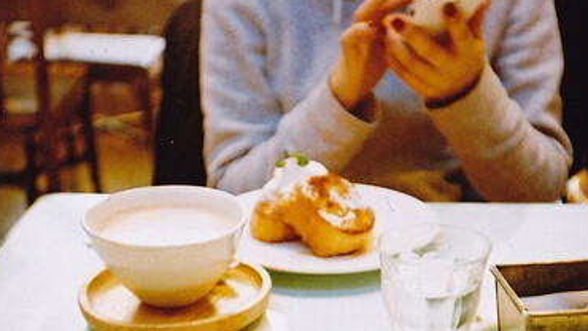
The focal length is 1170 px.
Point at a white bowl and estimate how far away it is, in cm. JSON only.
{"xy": [166, 239], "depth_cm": 89.5}
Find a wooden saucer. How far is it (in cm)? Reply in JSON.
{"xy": [177, 320], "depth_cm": 88.1}
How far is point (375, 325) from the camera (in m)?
0.908
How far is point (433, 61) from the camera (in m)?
1.163
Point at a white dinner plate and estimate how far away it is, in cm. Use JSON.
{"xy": [334, 264], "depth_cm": 96.9}
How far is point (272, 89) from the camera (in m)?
1.330
